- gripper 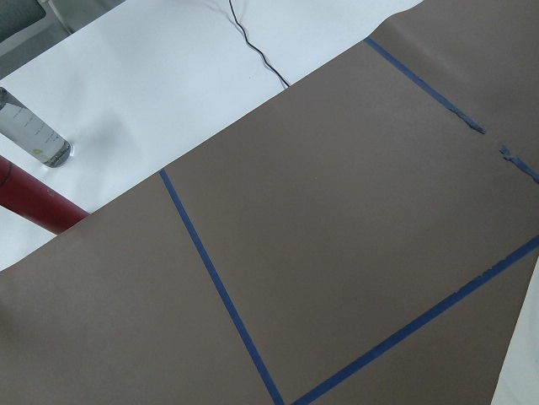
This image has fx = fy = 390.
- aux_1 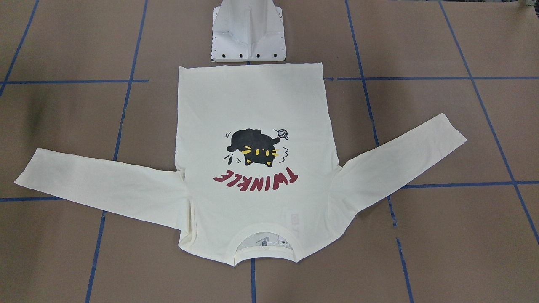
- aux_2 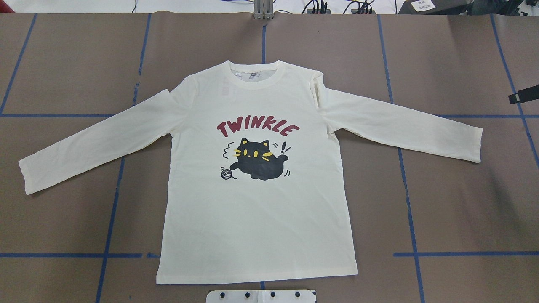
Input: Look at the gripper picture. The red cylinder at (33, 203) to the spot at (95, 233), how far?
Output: 11.6 centimeters
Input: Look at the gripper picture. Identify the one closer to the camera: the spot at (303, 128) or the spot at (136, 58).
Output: The spot at (303, 128)
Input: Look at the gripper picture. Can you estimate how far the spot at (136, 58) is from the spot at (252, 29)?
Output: 29.4 centimeters
